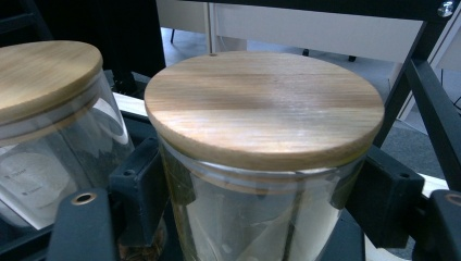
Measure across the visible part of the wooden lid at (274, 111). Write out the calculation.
True size ≈ 6.2 cm
Opposite edges: (147, 111), (383, 111)
Size in the image = 383 − 147 = 236 px
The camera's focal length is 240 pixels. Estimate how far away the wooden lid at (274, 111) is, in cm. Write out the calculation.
Distance from the camera = focal length × true size / size in the image = 240 × 6.2 / 236 = 6.3 cm
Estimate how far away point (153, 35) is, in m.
1.118
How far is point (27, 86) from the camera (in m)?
0.083
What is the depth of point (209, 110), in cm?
6.2
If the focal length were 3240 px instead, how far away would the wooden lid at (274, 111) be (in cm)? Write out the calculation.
Distance from the camera = focal length × true size / size in the image = 3240 × 6.2 / 236 = 85.1 cm
